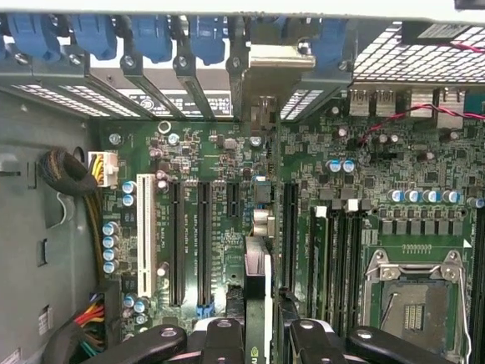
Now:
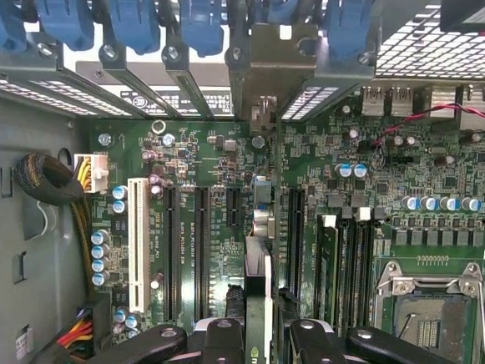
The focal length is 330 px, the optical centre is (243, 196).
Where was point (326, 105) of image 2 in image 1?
[315, 106]
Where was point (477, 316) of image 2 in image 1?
[458, 300]
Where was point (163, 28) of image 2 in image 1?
[174, 41]
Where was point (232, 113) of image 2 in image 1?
[231, 115]
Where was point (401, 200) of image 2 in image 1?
[387, 193]
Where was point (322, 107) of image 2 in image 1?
[312, 108]
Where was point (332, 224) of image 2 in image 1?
[323, 215]
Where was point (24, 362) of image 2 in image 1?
[46, 338]
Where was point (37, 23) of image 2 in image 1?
[68, 38]
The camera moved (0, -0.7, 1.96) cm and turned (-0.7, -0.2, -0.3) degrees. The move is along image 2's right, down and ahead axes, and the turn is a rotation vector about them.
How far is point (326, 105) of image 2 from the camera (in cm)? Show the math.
Match in image 1: (315, 106)
Lens distortion: small
Corrected for the turn = (315, 106) rotated by (0.7, 0.2, 0.3) degrees = (317, 102)
Shift in x = 317 - 326 = -9 px, too small to triangulate
Depth by eye ≈ 15.6 cm
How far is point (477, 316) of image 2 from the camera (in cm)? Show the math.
Match in image 1: (458, 300)
Lens distortion: small
Corrected for the turn = (458, 300) rotated by (0.7, 0.2, 0.3) degrees = (458, 297)
Shift in x = 458 - 477 = -19 px
Pixels from centre = 458 - 243 = 215 px
Depth = (focal length · move right - pixels from centre · move ahead) / shift = (330 · 0 - 215 · 1.96) / (-19) = (0 - 421.4) / (-19) = -421.4 / (-19) = 22.2 cm
